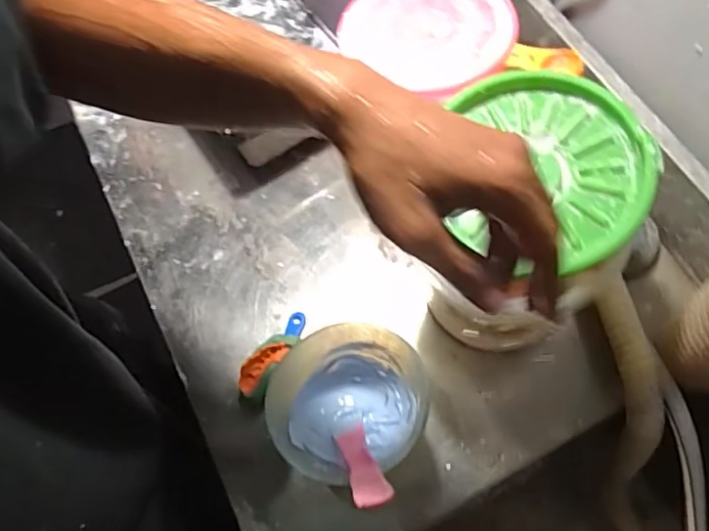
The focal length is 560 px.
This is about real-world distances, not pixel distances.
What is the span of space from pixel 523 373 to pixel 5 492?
0.411 meters

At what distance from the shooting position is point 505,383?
530mm

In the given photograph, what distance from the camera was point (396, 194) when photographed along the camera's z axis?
0.267 m

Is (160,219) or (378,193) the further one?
(160,219)

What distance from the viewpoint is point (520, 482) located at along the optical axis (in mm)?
765

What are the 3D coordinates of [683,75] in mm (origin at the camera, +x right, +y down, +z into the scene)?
(295, -170, 484)

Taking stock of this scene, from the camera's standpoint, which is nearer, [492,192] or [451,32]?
[492,192]

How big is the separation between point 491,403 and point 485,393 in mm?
11

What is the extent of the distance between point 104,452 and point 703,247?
0.532m

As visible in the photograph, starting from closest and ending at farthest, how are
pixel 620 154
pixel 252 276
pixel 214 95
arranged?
pixel 214 95 < pixel 620 154 < pixel 252 276

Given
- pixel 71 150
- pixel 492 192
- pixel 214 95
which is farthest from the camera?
pixel 71 150

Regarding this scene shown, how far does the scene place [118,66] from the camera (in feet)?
1.088

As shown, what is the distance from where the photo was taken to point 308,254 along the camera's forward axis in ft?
1.999

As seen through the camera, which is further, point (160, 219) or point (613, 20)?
point (160, 219)

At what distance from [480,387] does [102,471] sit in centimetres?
32.5

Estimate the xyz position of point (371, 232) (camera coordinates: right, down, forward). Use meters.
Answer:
(0.019, -0.036, 0.611)

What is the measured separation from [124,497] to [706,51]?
1.893 feet

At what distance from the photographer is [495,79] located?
446 millimetres

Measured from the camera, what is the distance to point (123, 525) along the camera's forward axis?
0.407 metres

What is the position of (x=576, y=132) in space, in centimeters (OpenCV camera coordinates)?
(17.4, -10.4, 42.7)

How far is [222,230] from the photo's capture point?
623mm

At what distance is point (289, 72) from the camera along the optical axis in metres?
0.280

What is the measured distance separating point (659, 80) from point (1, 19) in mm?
515
